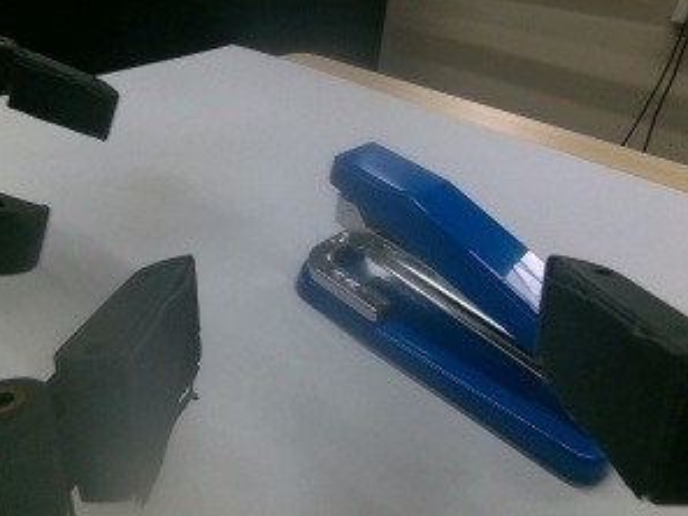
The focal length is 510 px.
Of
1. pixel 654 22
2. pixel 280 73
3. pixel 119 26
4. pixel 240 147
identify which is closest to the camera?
pixel 240 147

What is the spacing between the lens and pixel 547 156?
0.339 meters

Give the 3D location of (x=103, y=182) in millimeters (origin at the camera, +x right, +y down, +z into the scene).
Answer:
(-141, -44, 289)

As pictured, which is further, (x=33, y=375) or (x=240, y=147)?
(x=240, y=147)

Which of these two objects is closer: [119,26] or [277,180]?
[277,180]

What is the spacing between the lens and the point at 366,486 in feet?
0.492

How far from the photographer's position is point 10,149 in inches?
12.45

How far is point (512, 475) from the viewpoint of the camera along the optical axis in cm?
15.6

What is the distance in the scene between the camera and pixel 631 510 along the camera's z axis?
0.149m

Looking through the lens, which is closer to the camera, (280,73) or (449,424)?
(449,424)

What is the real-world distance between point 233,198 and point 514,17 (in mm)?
1281

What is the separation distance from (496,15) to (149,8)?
0.932 meters

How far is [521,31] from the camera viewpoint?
51.53 inches

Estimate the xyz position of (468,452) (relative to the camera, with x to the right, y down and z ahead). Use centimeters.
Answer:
(3.9, 6.1, 16.1)

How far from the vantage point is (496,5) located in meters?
1.321

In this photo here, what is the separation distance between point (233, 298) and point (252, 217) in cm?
6.5

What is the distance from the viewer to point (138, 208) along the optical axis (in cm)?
26.7

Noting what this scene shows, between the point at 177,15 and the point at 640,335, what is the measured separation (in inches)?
35.16

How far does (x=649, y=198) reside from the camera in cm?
30.0

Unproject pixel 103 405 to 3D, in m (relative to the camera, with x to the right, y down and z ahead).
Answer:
(-0.032, 0.020, 0.065)

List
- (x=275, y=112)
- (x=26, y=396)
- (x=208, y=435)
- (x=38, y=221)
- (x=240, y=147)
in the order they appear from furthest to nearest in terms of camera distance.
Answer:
(x=275, y=112) > (x=240, y=147) > (x=208, y=435) > (x=38, y=221) > (x=26, y=396)

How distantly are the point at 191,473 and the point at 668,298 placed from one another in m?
0.209

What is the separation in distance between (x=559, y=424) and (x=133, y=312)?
0.444ft
